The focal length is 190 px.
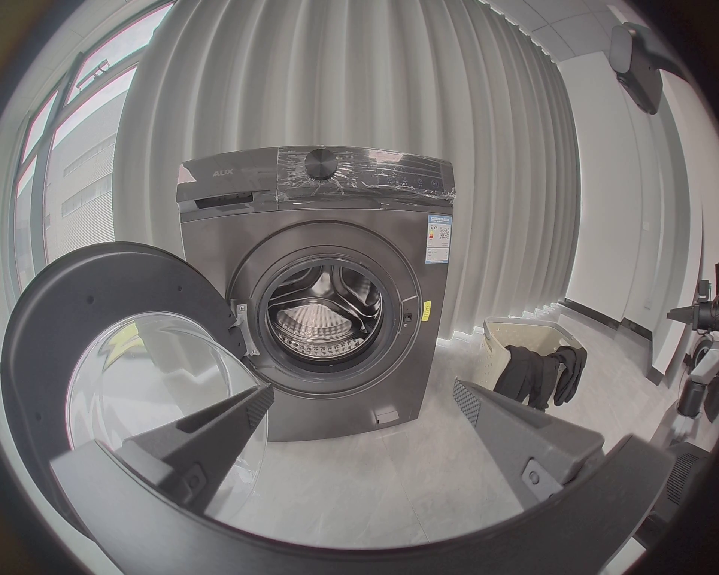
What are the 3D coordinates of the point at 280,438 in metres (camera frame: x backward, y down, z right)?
(-0.526, 0.512, -0.264)

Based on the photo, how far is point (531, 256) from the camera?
3.816 ft

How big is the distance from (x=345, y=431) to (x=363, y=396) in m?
0.182

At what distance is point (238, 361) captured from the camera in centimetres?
25.5

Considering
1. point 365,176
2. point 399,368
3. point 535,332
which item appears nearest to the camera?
point 365,176

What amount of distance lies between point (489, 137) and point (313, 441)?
165.4 centimetres

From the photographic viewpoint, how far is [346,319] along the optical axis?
76.2cm

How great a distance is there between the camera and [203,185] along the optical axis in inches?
10.94

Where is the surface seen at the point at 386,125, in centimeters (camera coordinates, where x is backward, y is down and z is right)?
(-66.7, -68.2, 11.7)

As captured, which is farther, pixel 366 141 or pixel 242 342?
pixel 366 141

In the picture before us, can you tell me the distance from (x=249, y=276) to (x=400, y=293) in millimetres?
334

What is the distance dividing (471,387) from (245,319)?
17.09 inches

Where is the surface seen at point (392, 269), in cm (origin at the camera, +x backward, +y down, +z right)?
(-42.5, -4.0, 7.4)

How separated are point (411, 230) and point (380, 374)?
0.386m

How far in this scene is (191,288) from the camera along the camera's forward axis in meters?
0.235

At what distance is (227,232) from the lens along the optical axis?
12.72 inches

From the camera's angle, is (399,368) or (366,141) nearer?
(399,368)

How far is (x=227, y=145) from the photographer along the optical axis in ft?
1.798

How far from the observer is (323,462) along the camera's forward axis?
489 mm

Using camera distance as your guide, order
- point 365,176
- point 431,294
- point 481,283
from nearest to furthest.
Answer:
1. point 365,176
2. point 431,294
3. point 481,283

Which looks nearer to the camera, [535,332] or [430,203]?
[430,203]

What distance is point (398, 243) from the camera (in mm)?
402

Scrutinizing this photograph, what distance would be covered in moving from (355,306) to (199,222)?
57.4 centimetres
